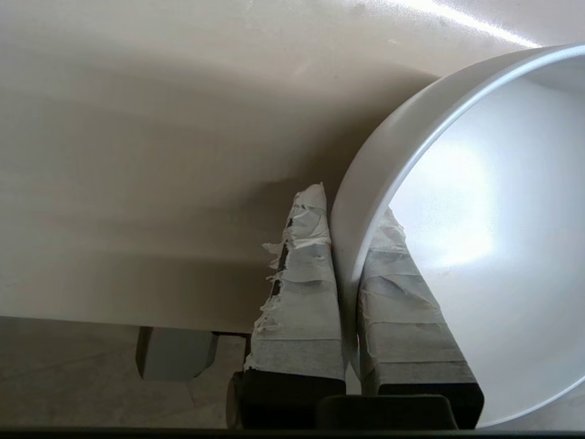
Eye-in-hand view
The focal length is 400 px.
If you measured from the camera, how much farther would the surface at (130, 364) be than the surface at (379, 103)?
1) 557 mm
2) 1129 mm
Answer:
2
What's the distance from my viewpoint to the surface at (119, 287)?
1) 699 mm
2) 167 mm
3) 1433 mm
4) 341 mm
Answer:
2
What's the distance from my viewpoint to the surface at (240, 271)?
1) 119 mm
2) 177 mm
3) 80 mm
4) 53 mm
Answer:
2
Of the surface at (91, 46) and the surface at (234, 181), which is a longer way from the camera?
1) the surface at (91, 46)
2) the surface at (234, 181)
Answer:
2
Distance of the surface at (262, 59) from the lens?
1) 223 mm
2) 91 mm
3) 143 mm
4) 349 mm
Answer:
3
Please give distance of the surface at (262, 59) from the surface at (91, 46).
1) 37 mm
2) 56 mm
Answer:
2
